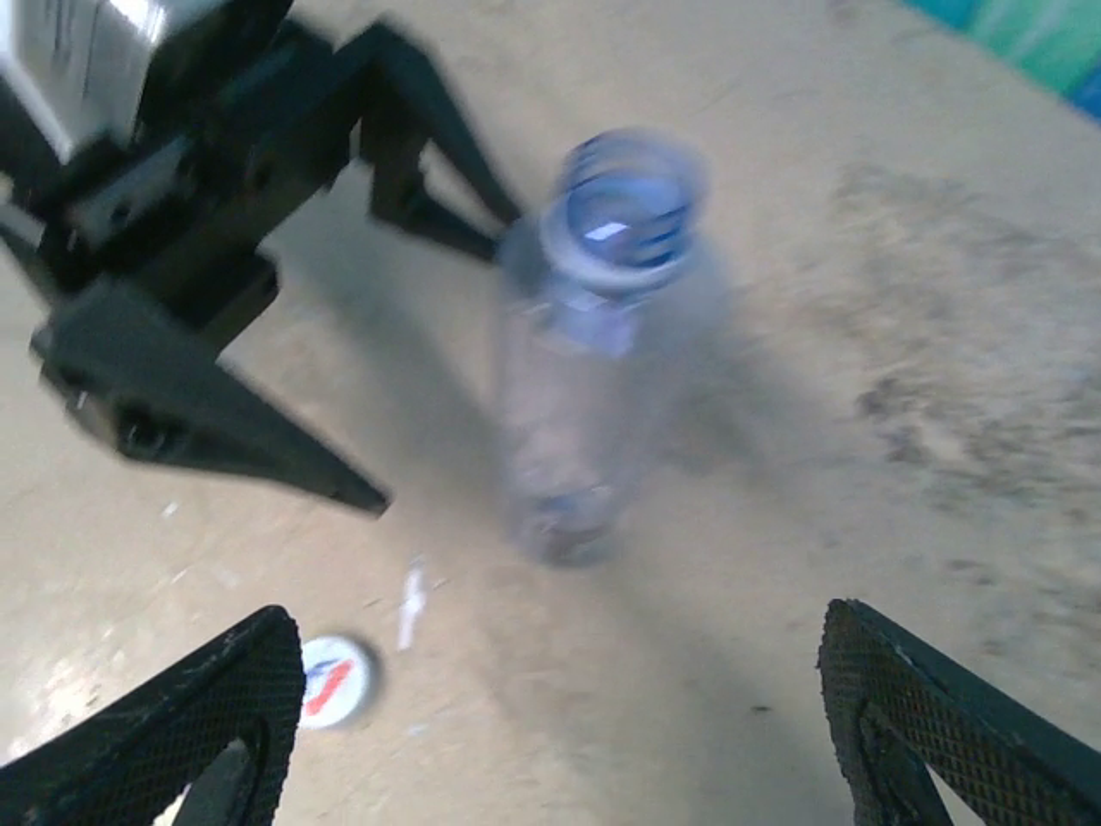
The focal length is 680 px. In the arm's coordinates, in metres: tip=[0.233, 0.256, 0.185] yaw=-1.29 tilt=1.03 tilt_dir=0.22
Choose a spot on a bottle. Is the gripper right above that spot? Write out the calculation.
Bottle: pixel (602, 345)
Spot straight below the gripper: (516, 745)
Offset right in the picture ≈ 0.012 m
Offset up in the picture ≈ 0.070 m
Picture right, in the arm's axes = (cos(yaw), sin(yaw)) = (cos(-1.29), sin(-1.29)) = (0.277, -0.961)
Picture up, in the arm's axes = (-sin(yaw), cos(yaw)) = (0.961, 0.277)
Move = offset right · picture right + offset up · picture up = 0.012 · (0.277, -0.961) + 0.070 · (0.961, 0.277) = (0.071, 0.008) m
Target = tip + move = (0.233, 0.256) + (0.071, 0.008) = (0.304, 0.264) m
Length of the move = √(0.071² + 0.008²) = 0.071 m
Lined up (within 0.02 m)? 0.071 ≥ 0.02, so no
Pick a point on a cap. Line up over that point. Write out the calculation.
Cap: pixel (336, 677)
Spot straight below the gripper: (516, 745)
Offset right in the picture ≈ -0.068 m
Offset up in the picture ≈ 0.022 m
Picture right, in the arm's axes = (cos(yaw), sin(yaw)) = (cos(-1.29), sin(-1.29)) = (0.277, -0.961)
Picture up, in the arm's axes = (-sin(yaw), cos(yaw)) = (0.961, 0.277)
Move = offset right · picture right + offset up · picture up = -0.068 · (0.277, -0.961) + 0.022 · (0.961, 0.277) = (0.002, 0.071) m
Target = tip + move = (0.233, 0.256) + (0.002, 0.071) = (0.235, 0.327) m
Length of the move = √(0.002² + 0.071²) = 0.071 m
Lined up before the move (within 0.02 m)? 0.071 ≥ 0.02, so no
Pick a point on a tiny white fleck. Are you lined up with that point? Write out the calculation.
Tiny white fleck: pixel (410, 606)
Spot straight below the gripper: (516, 745)
Offset right in the picture ≈ -0.044 m
Offset up in the picture ≈ 0.049 m
Picture right, in the arm's axes = (cos(yaw), sin(yaw)) = (cos(-1.29), sin(-1.29)) = (0.277, -0.961)
Picture up, in the arm's axes = (-sin(yaw), cos(yaw)) = (0.961, 0.277)
Move = offset right · picture right + offset up · picture up = -0.044 · (0.277, -0.961) + 0.049 · (0.961, 0.277) = (0.035, 0.056) m
Target = tip + move = (0.233, 0.256) + (0.035, 0.056) = (0.268, 0.312) m
Length of the move = √(0.035² + 0.056²) = 0.066 m
Lined up (within 0.02 m)? 0.066 ≥ 0.02, so no
